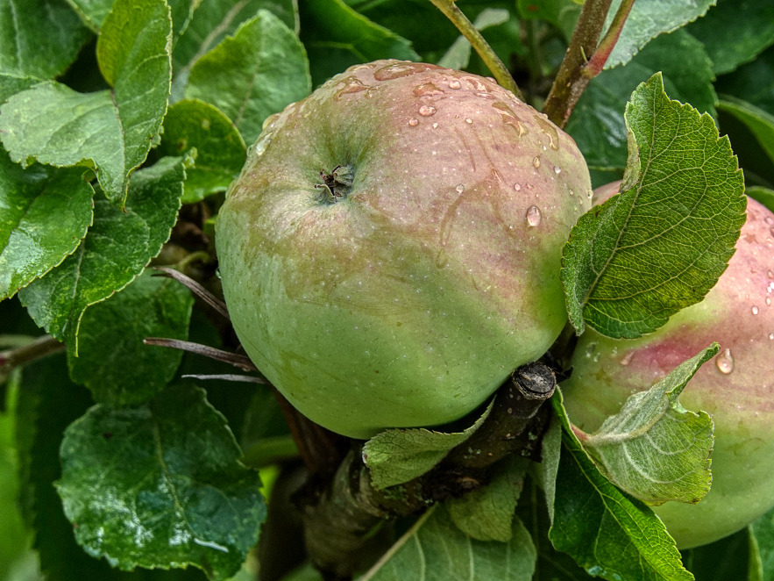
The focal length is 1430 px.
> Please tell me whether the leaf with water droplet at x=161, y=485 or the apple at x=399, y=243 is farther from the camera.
the leaf with water droplet
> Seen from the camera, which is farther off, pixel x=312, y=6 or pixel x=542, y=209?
pixel x=312, y=6
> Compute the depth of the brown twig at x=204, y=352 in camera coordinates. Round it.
approximately 29cm
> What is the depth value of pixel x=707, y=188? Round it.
approximately 27cm
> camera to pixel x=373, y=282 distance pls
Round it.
approximately 25cm
